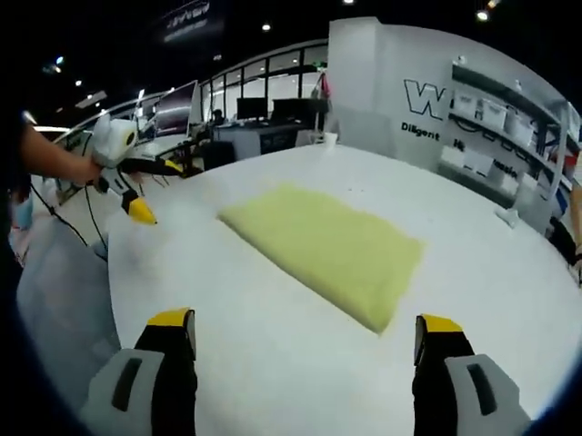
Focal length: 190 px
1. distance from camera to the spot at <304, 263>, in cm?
27.5 cm.
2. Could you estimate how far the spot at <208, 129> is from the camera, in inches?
157.1 in.
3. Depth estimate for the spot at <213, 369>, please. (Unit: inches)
5.6 in.
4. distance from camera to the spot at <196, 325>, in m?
0.183 m.
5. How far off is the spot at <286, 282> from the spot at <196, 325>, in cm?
13.1 cm.
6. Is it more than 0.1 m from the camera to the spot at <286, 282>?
Yes.
